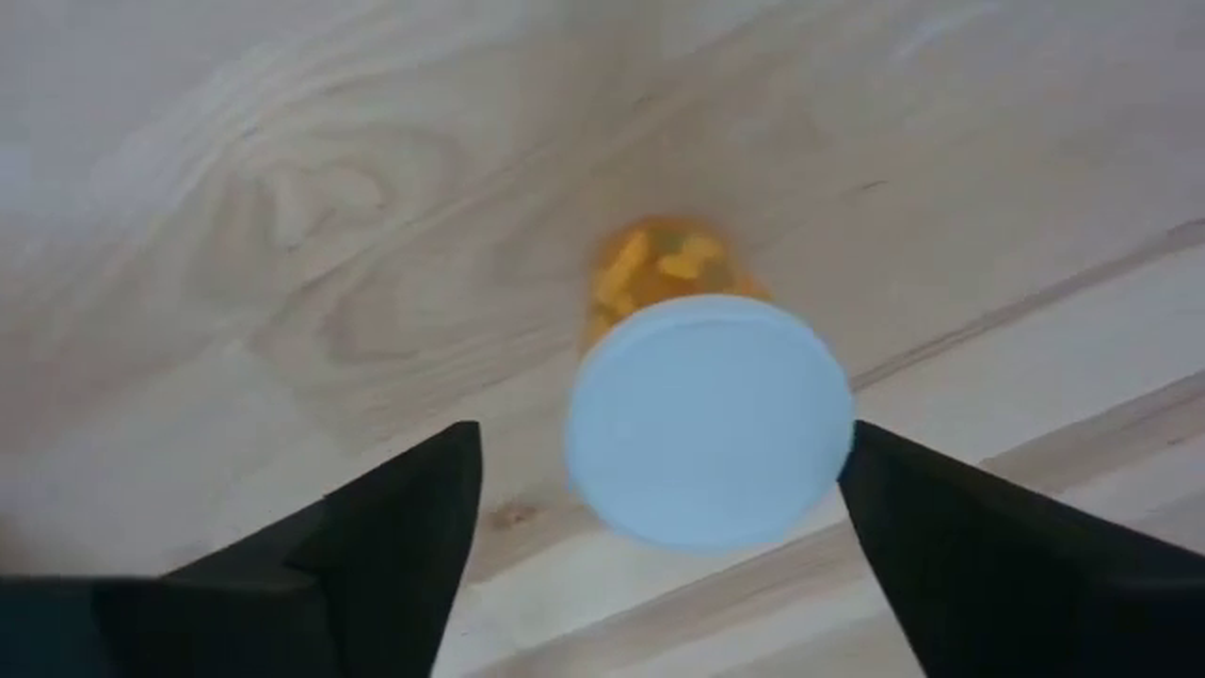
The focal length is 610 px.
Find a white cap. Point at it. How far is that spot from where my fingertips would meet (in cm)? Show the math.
Where the fingertips would meet: at (663, 451), depth ≈ 11.0 cm
White cap: at (708, 432), depth ≈ 9.4 cm
Ahead = object depth - fingertip depth = 9.4 - 11.0 = -1.6 cm
Right of the fingertips ≈ 0.6 cm
Down from the fingertips ≈ -0.6 cm
Total distance = √(ahead² + right² + down²) = √((-1.6)² + 0.6² + (-0.6)²) = 1.8 cm
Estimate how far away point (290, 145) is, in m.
0.136
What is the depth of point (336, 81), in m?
0.131
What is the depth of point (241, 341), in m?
0.156
